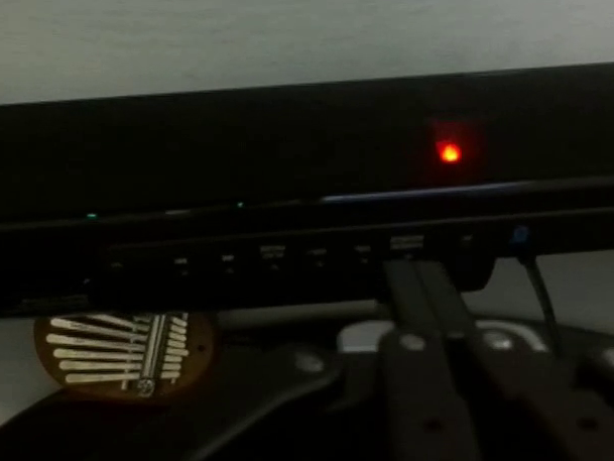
| Euclidean the point at (x=113, y=51)–the point at (x=531, y=305) (m) | 0.196 |
| spatial distance the point at (x=266, y=327) to the point at (x=46, y=44) (m) | 0.140 |
| camera range to the point at (x=68, y=5) (m) | 0.272 |
| the point at (x=9, y=50) z-depth (m) | 0.274 |
| larger camera distance the point at (x=266, y=327) or the point at (x=198, y=144) | point at (x=266, y=327) |
| lens-to-point at (x=46, y=44) distance (m) | 0.275 |
| the point at (x=113, y=51) depth value (m) | 0.277 |
| the point at (x=531, y=305) observed depth (m) | 0.310 |
